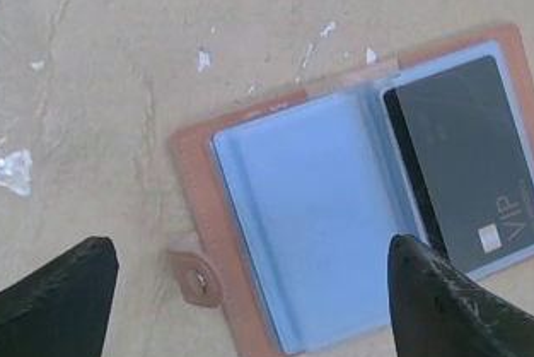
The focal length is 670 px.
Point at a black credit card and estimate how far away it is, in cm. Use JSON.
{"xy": [454, 123], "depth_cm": 28.1}
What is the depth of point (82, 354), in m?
0.121
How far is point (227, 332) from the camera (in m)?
0.271
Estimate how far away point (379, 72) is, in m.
0.280
